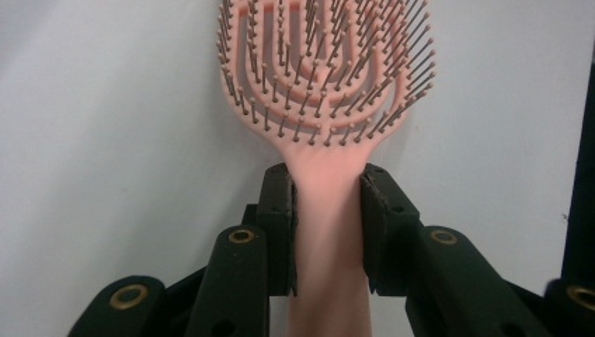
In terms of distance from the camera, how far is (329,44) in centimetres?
9.9

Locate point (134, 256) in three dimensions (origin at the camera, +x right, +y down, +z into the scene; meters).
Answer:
(-0.061, 0.033, 0.113)

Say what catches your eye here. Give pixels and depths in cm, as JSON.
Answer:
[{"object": "pink handle", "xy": [330, 216], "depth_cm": 8.6}]

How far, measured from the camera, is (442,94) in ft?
0.448

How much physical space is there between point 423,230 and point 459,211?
0.065m

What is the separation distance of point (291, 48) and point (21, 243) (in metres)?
0.121

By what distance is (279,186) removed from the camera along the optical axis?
8.5cm

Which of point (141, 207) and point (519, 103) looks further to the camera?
point (519, 103)

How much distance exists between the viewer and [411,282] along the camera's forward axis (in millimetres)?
72

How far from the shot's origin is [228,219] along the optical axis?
11.9cm

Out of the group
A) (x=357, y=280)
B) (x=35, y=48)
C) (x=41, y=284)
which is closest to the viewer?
(x=357, y=280)

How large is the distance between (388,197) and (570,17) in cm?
15.6

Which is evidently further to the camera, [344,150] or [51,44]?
[51,44]

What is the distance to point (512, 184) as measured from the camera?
0.129 meters

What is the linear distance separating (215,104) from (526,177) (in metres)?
0.137

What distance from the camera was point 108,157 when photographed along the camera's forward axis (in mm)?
121

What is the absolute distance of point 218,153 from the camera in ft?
0.408

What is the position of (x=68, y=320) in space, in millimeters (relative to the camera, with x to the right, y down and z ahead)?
(-82, 54, 107)
